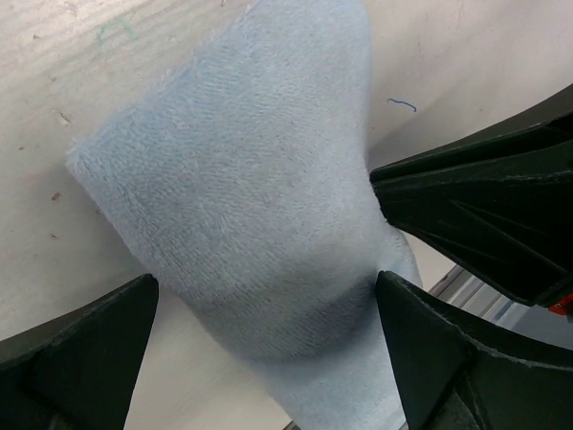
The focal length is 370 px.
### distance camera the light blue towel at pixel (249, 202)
12.8 centimeters or so.

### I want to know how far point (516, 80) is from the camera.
It's about 26.0 centimeters away.

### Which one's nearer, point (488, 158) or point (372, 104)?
Point (488, 158).

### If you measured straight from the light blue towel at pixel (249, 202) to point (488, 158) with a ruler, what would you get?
approx 9.9 centimeters

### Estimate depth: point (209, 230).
Close to 12.4 centimeters.

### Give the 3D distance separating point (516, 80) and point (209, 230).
Roughly 25.3 centimeters in a straight line.

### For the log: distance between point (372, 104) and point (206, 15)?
9.7 centimeters or so.

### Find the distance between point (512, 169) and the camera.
The camera is 13.1 centimeters from point (512, 169).

